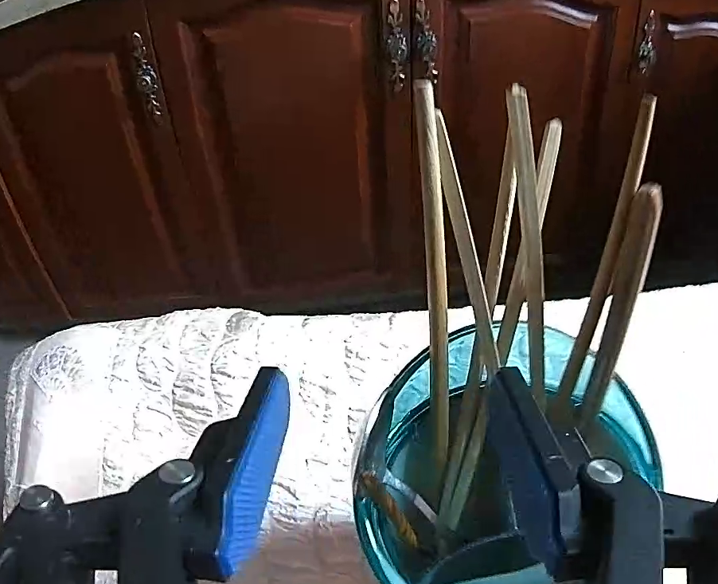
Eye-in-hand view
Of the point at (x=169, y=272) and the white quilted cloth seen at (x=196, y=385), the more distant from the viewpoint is the point at (x=169, y=272).
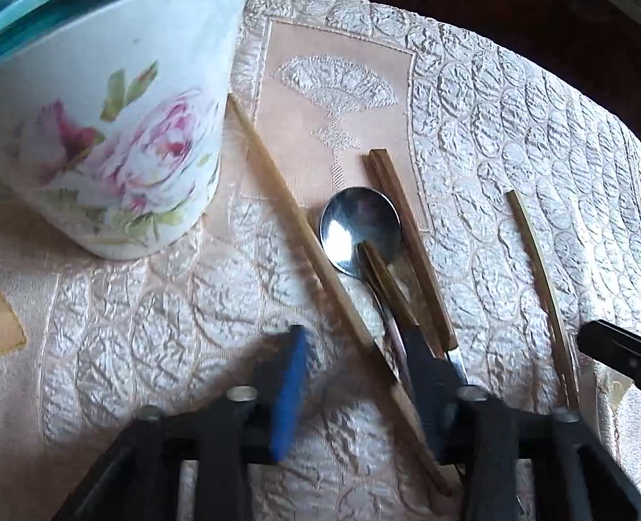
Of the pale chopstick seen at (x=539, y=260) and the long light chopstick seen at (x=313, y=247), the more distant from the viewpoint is the pale chopstick.
